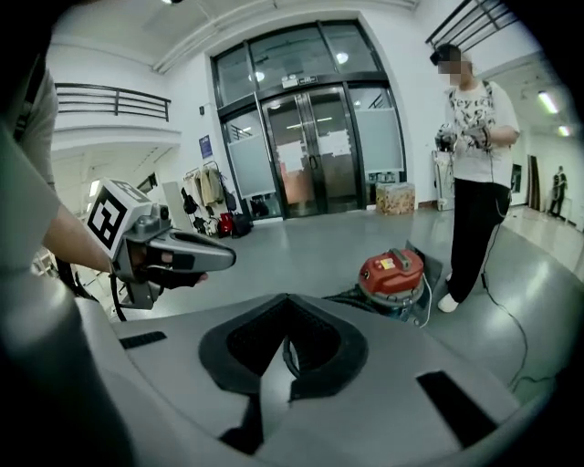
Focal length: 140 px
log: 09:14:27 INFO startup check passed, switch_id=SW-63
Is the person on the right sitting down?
No, the person on the right is standing.
From where this photo was taken, how far away is point (346, 193)? Answer in centimetres. Write numbers in words.
Two hundred fifty-nine centimetres
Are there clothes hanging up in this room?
Yes, some clothes are hanging on a rack near the wall.
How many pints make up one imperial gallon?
Eight pints
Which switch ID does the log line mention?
The log line gives the switch ID as SW-63.
In three-dimensional space, how far apart are point (367, 276) and the vacuum cleaner seen at (392, 272)? Answer in centimetres. Write numbers in words.
Twelve centimetres
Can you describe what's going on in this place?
This is a spacious indoor hall with white walls, a smooth grey floor and tall glass doors at the back. A person in a white patterned T-shirt and black trousers stands on the right, near a red machine on the floor. On the left, an arm reaches in with a handheld device that has a black-and-white square marker on it.
